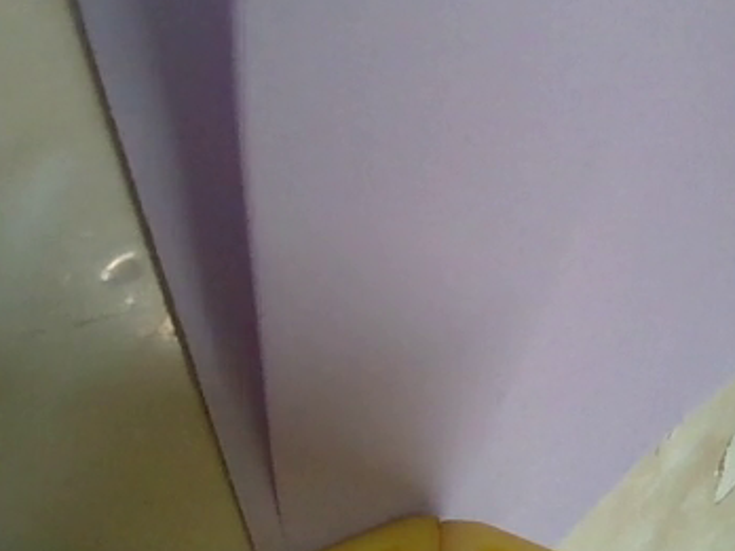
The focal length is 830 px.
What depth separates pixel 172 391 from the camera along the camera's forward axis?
0.225 feet

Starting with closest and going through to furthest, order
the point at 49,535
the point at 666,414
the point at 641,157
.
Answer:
the point at 49,535 < the point at 641,157 < the point at 666,414

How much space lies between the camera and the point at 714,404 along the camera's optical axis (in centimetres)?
13.9

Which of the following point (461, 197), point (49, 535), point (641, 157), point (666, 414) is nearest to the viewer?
point (49, 535)

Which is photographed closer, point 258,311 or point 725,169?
point 258,311

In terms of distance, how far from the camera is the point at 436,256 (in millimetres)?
85

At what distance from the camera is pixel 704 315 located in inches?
5.07

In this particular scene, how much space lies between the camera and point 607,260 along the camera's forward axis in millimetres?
106

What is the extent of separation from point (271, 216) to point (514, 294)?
0.036m

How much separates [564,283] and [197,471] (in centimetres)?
5.1

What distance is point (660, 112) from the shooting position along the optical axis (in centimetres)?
10.6

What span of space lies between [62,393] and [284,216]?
22 mm

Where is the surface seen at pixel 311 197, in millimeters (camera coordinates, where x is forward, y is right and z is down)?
(73, -5, -7)

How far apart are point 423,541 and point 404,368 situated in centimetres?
1.8

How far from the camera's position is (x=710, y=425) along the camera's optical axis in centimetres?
14.0

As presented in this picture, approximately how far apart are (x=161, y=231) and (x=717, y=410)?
0.362ft

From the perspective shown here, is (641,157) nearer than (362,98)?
No

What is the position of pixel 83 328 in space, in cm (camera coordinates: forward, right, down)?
(6.3, -2.1, 0.4)

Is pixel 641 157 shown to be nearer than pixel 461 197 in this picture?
No

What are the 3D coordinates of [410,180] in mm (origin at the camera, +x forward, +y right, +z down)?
(80, 4, -9)

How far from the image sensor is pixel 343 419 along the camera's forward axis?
0.082 metres

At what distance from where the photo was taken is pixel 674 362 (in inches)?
4.94

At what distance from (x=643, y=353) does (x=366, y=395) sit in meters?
0.053
